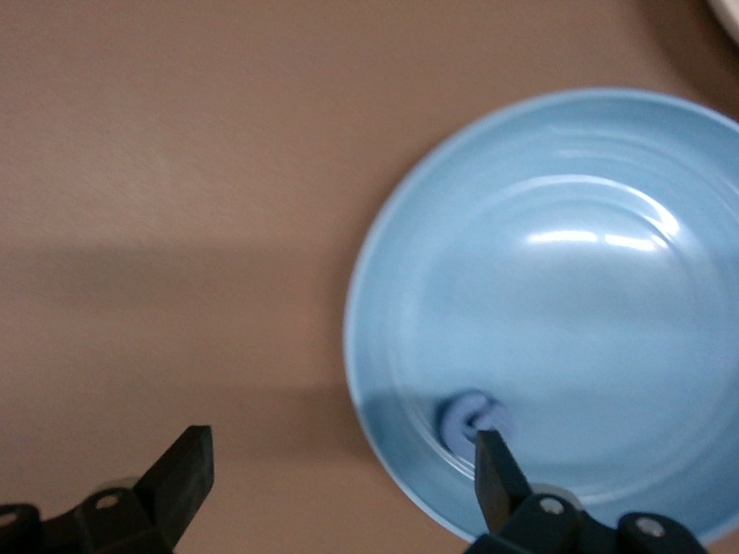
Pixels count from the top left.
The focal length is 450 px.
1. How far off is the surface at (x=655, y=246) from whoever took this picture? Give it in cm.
19 cm
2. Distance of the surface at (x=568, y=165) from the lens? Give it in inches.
7 in
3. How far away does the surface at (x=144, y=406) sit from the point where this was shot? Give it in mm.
220 mm
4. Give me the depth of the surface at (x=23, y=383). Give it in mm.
221 mm
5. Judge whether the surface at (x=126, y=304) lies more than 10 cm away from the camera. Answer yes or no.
Yes
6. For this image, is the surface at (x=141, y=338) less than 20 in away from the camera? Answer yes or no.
Yes
